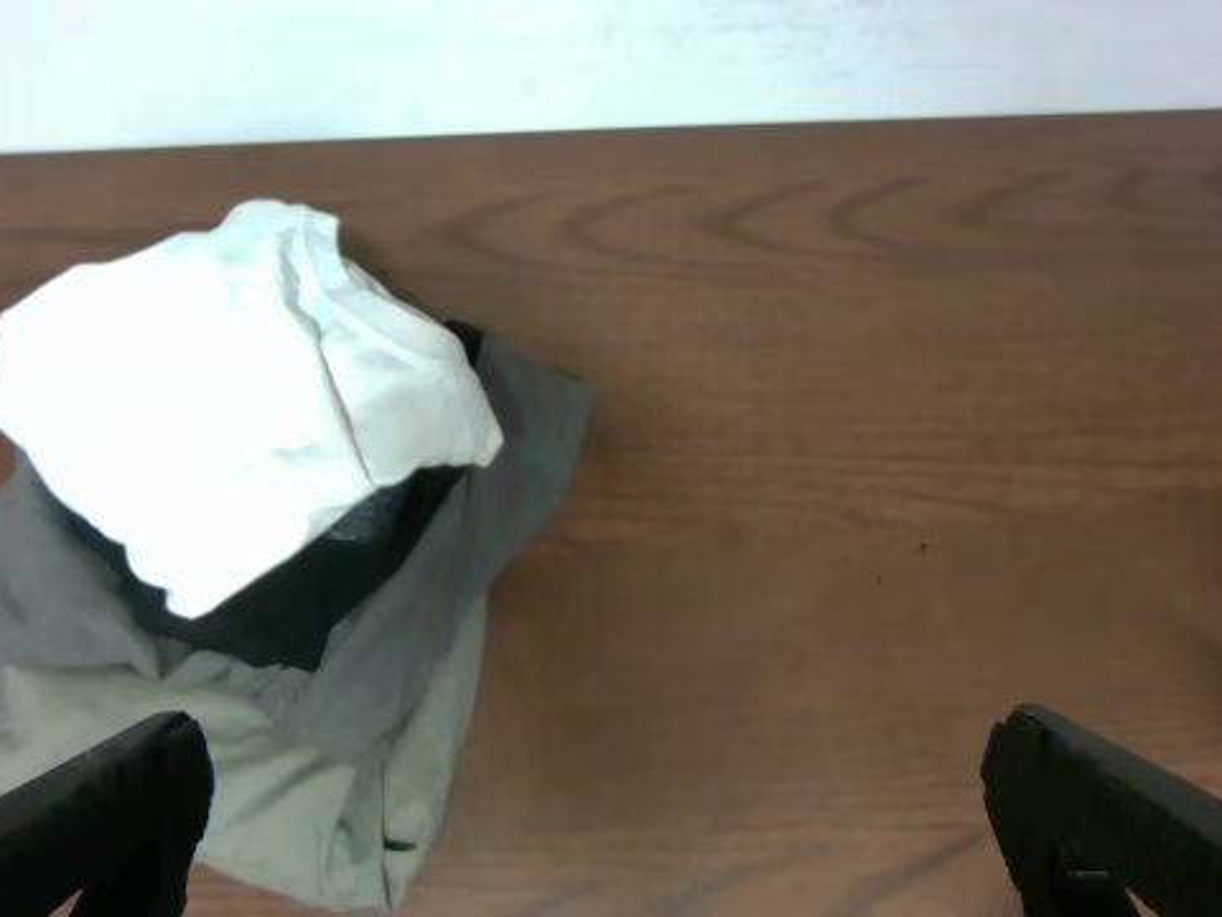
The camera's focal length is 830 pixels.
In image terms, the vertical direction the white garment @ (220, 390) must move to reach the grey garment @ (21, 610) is down.
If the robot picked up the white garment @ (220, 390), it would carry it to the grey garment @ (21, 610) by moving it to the left in the frame.
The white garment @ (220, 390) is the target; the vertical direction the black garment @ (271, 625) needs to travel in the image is up.
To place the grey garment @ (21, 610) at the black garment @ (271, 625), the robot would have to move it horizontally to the right in the image.
